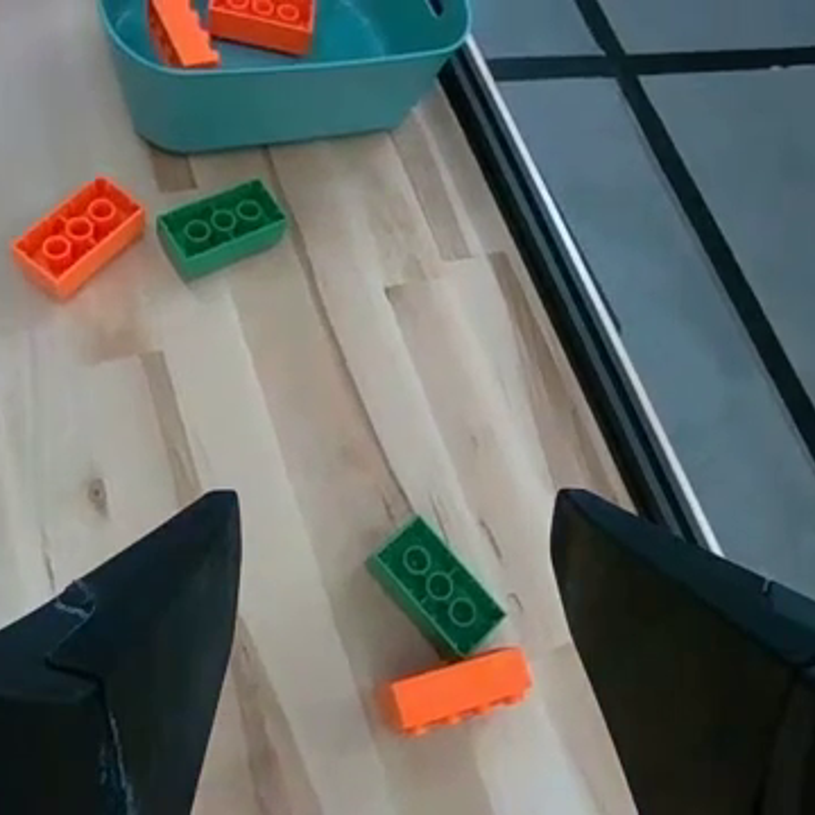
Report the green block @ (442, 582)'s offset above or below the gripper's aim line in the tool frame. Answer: 6.0 inches down
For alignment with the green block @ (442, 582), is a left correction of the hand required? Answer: nope
